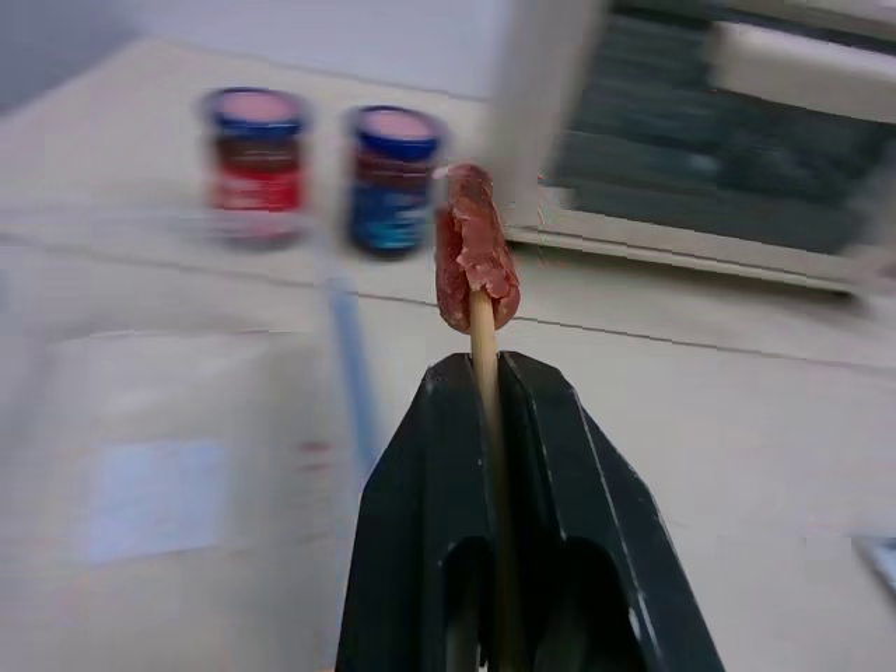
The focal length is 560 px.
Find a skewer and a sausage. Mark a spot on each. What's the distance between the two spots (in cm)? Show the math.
Skewer: at (486, 367), depth ≈ 9.3 cm
Sausage: at (475, 268), depth ≈ 11.5 cm
Offset in the image plane ≈ 2.0 cm
Depth offset = 11.5 - 9.3 = 2.2 cm
Straight-line distance = √(offset in the image plane² + depth offset²) = √(2.0² + 2.2²) = 3.0 cm
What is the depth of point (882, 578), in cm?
23.0
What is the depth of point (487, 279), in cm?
11.3
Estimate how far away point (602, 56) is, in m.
0.288
